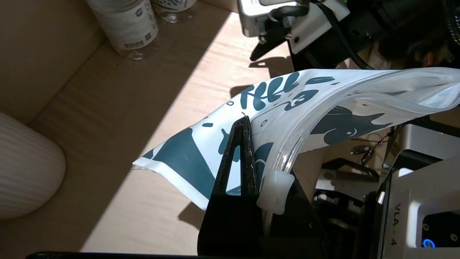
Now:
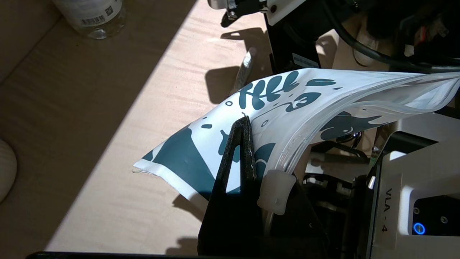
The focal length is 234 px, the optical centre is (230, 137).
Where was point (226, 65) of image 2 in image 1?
[246, 83]
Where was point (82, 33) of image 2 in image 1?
[123, 55]
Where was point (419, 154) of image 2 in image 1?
[426, 170]
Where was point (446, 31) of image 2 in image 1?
[452, 57]
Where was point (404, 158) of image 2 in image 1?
[411, 174]
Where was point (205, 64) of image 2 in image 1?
[228, 84]
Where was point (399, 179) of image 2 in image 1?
[407, 194]
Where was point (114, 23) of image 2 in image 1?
[150, 47]
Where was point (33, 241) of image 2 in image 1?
[78, 232]
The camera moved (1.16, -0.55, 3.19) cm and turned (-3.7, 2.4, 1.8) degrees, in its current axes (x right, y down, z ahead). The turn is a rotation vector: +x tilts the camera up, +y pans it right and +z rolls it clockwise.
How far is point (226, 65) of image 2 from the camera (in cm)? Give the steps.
Match in image 1: (246, 83)
Lens distortion: small
Without the rotation = (246, 83) rotated by (3.7, -2.4, -1.8) degrees = (234, 67)
Disparity in x = 234 − 226 = 8 px, too small to triangulate
Estimated depth ≈ 29.1 cm
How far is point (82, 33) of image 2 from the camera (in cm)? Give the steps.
Match in image 1: (123, 55)
Lens distortion: small
Without the rotation = (123, 55) rotated by (3.7, -2.4, -1.8) degrees = (105, 39)
Disparity in x = 105 − 82 = 23 px
Pixels from centre = 105 − 230 = -125 px
Depth = (focal length × move right − pixels from centre × move ahead) ÷ disparity = (234 × 1.16 − (-125) × 3.19) ÷ 23 = (271.44 − (-398.75)) ÷ 23 = 670.19 ÷ 23 = 29.1 cm
